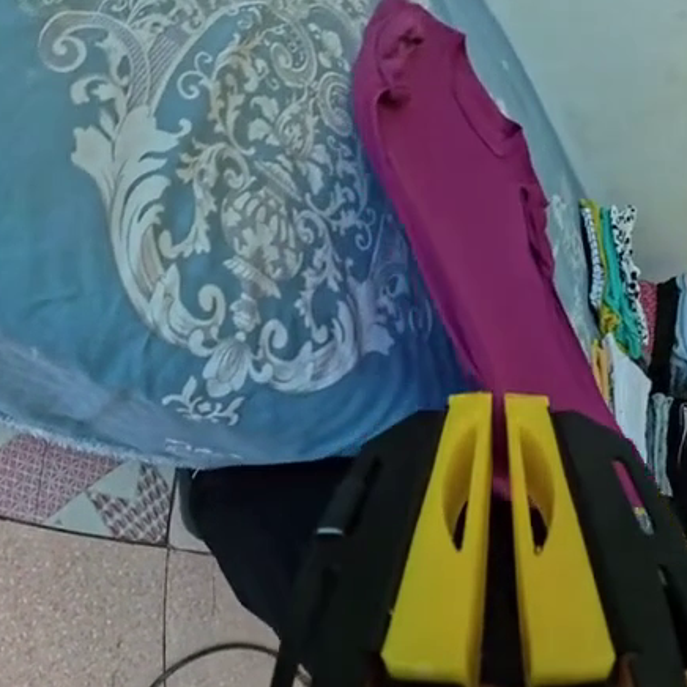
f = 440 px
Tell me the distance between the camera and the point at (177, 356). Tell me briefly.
Close to 244 millimetres.
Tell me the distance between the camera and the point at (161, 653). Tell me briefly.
Close to 592 millimetres.
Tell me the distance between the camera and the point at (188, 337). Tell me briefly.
Close to 245 millimetres.
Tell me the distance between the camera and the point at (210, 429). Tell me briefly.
Close to 304 millimetres.
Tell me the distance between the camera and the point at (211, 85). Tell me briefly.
Close to 275 millimetres.
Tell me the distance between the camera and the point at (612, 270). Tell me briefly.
Close to 929 millimetres.
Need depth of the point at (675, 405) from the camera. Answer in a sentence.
It's about 1012 millimetres away.
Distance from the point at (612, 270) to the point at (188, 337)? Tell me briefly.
~1008 millimetres
